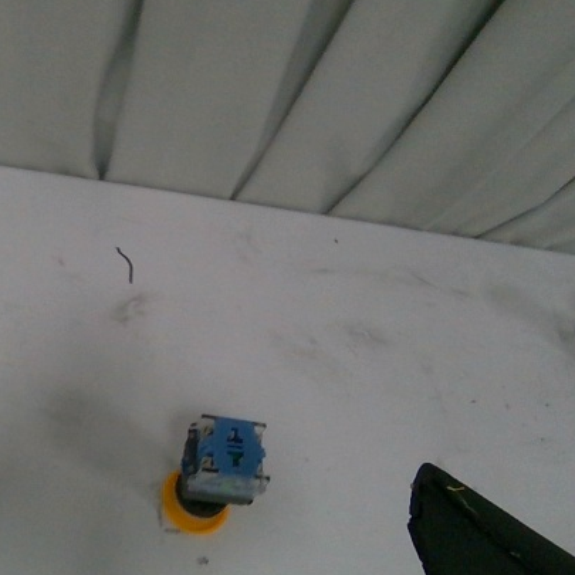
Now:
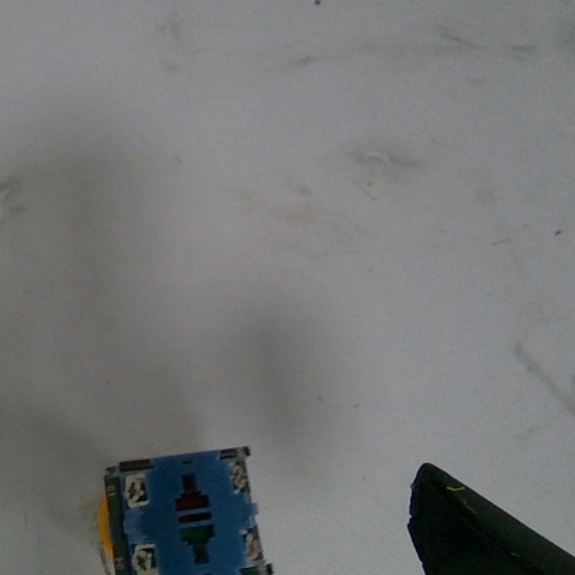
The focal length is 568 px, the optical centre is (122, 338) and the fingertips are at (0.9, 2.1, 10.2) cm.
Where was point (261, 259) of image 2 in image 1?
[282, 372]
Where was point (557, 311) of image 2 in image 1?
[466, 446]
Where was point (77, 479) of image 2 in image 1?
[151, 466]
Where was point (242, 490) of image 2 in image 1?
[259, 441]
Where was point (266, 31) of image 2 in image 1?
[302, 250]
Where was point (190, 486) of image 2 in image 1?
[234, 432]
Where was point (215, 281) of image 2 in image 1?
[252, 377]
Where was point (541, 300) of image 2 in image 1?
[458, 437]
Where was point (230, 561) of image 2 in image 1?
[249, 469]
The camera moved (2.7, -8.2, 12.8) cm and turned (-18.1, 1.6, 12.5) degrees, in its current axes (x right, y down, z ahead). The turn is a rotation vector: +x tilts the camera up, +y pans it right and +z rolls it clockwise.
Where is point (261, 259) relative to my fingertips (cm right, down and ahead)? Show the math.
Same point in image 1: (282, 372)
Lens distortion: small
With the camera's turn undone = (282, 372) rotated by (18.1, -1.6, -12.5) degrees = (255, 155)
Shift in y = 155 - 259 = -104 px
Pixels from centre = 155 - 338 = -183 px
Depth = (focal length * move down - pixels from centre * move ahead) / shift = (568 * (-8.2) - (-183) * 12.8) / (-104) = (-4657.6 - (-2342.4)) / (-104) = -2315.2 / (-104) = 22.3 cm
Right of the camera = (x - centre x) * depth / focal length = (261 - 122) * 22.3 / 568 = 5.5 cm
Down from the camera = (y - centre y) * depth / focal length = (259 - 338) * 22.3 / 568 = -3.1 cm
From the fingertips = (right, down, depth) - fingertips = (5.5, -3.1, 22.3) - (0.9, 2.1, 10.2) = (4.6, -5.2, 12.1) cm
Would closing now pinch that exact spot? no
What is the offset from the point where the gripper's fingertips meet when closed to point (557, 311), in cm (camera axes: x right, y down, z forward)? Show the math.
Same point in image 1: (466, 446)
Lens distortion: small
With the camera's turn undone = (466, 446) rotated by (18.1, -1.6, -12.5) degrees = (444, 191)
Shift in y = 191 - 311 = -120 px
Pixels from centre = 191 - 338 = -147 px
Depth = (focal length * move down - pixels from centre * move ahead) / shift = (568 * (-8.2) - (-147) * 12.8) / (-120) = (-4657.6 - (-1881.6)) / (-120) = -2776 / (-120) = 23.1 cm
Right of the camera ~ 17.9 cm
Down from the camera ~ -1.1 cm
From the fingertips = (right, down, depth) - fingertips = (17.9, -1.1, 23.1) - (0.9, 2.1, 10.2) = (17.0, -3.2, 12.9) cm
Would closing now pinch that exact spot? no
